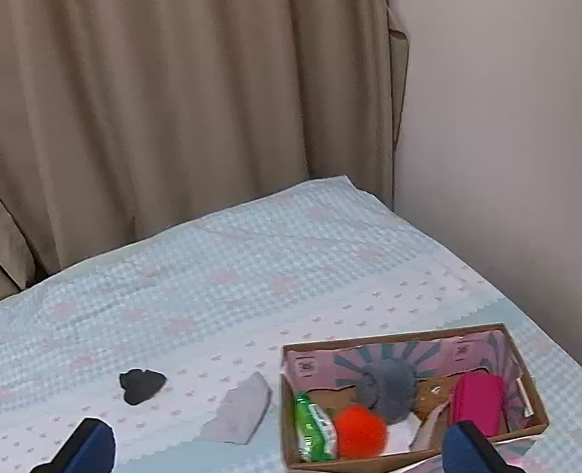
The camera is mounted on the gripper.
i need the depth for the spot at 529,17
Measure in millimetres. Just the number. 525
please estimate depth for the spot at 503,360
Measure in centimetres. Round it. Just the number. 45
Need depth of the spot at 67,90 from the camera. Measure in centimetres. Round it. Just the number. 72
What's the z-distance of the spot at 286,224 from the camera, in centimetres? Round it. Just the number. 85
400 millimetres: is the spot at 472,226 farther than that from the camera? Yes
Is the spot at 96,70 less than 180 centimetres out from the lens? Yes
